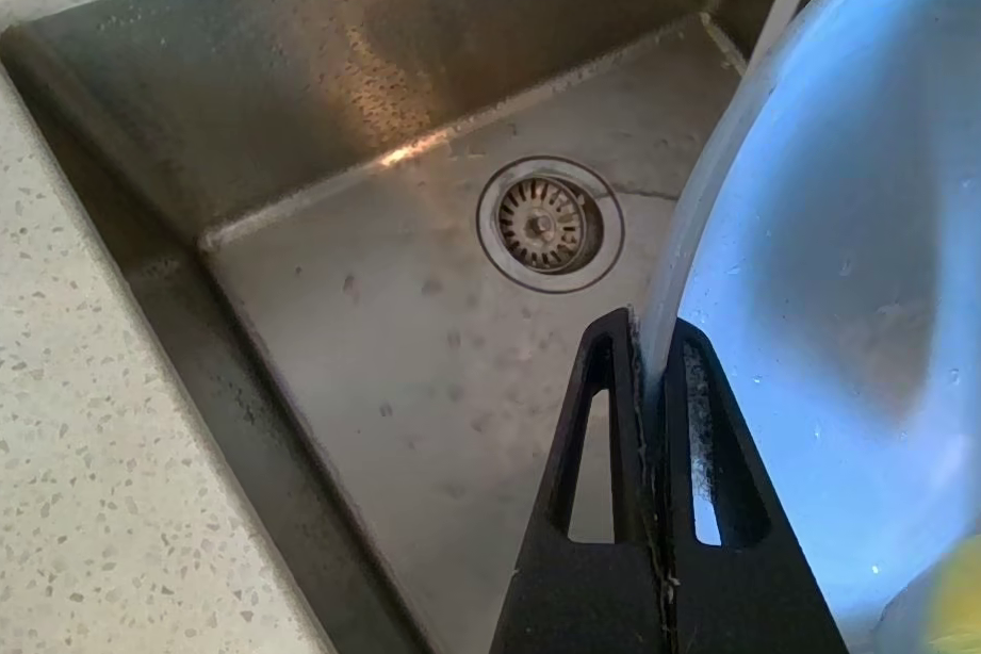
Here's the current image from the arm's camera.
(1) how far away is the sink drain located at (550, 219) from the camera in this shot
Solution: 53.3 cm
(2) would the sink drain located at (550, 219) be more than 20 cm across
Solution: No
